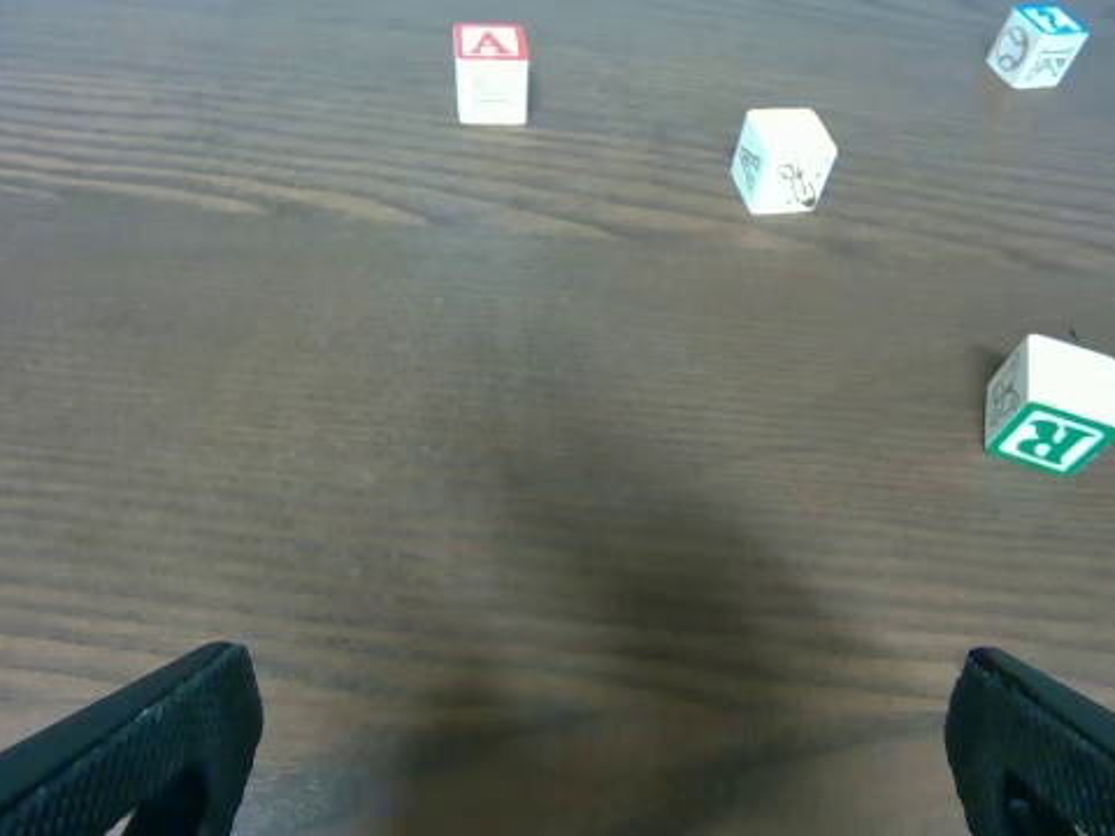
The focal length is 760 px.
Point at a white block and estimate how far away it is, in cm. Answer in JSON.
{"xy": [491, 47], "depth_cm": 31.2}
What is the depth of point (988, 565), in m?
0.231
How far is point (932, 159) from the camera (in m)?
0.354
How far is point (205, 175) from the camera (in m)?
0.296
